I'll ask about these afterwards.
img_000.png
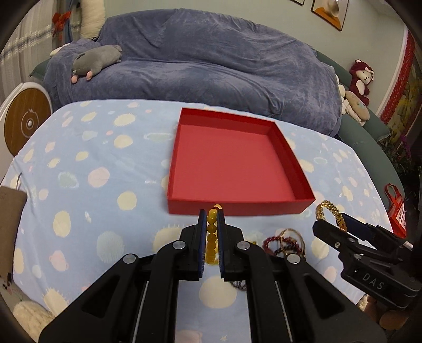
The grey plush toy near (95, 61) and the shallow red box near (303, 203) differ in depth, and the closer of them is the shallow red box.
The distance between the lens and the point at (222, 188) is 11.2 inches.
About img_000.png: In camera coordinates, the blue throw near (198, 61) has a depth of 39.4 inches.
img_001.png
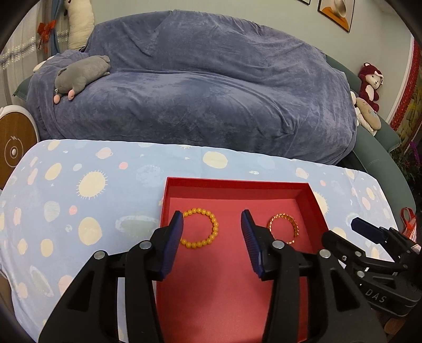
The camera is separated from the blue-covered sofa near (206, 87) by 28.6 inches.
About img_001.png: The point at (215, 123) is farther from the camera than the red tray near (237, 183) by 18.8 inches.
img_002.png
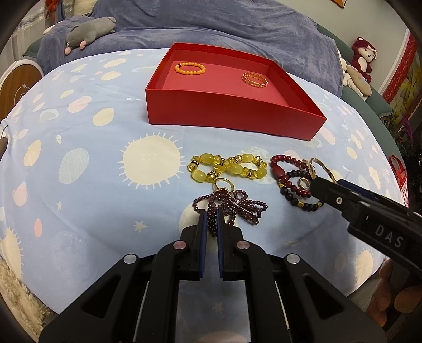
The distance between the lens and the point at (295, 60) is 30.9 inches.
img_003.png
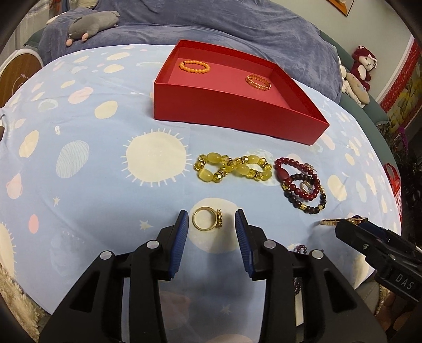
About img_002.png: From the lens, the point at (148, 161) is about 6.1 inches away.
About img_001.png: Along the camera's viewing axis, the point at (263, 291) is 6.7 inches out.
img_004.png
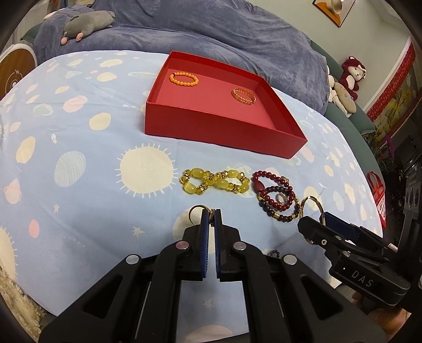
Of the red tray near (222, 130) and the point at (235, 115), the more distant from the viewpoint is the point at (235, 115).
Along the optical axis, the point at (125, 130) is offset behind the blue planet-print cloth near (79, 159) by 1.7 inches.
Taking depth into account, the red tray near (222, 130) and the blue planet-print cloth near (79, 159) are 7.0 inches apart.
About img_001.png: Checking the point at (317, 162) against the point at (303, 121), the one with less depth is the point at (303, 121).
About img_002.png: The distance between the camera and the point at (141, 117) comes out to 7.3 inches.
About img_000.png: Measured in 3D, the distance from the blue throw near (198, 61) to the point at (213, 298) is 51.0 inches.
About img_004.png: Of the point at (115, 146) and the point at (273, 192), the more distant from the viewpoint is the point at (273, 192).
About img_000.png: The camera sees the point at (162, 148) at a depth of 12.7 inches.
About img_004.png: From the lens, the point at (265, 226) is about 7.0 inches away.
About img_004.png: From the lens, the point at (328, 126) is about 20.6 inches away.
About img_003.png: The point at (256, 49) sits 29.4 inches from the camera.
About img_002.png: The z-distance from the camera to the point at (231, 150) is 7.1 inches.
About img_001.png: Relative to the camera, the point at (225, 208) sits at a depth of 10.0 inches.
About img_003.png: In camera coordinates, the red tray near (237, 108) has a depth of 6.7 inches.
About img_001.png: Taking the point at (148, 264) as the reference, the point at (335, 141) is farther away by 29.2 inches.
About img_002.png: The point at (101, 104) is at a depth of 7.5 inches.
